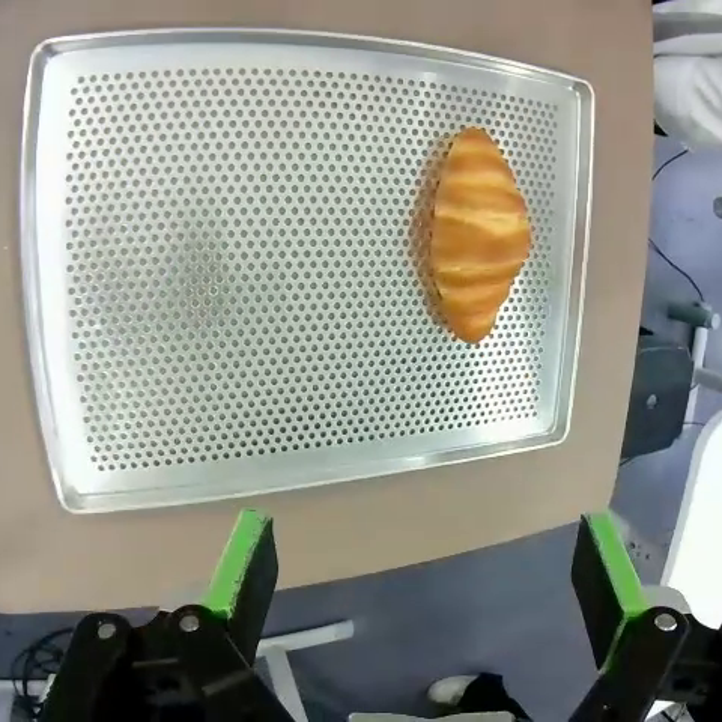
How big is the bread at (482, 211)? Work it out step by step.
Real span ≈ 14.1 cm
Edge pixels: (470, 342), (490, 138)
Span in the image = √((490 - 470)² + (342 - 138)²) = 205 px
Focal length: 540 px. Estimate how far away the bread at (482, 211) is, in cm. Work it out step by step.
Depth = focal length · real span / span in the image = 540 · 14.1 / 205 = 37.1 cm
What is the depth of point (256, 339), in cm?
34.3
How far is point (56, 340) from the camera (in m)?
0.29
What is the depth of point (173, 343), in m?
0.32
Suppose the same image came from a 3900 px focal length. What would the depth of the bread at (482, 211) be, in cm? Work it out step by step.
Depth = focal length · real span / span in the image = 3900 · 14.1 / 205 = 268.2 cm
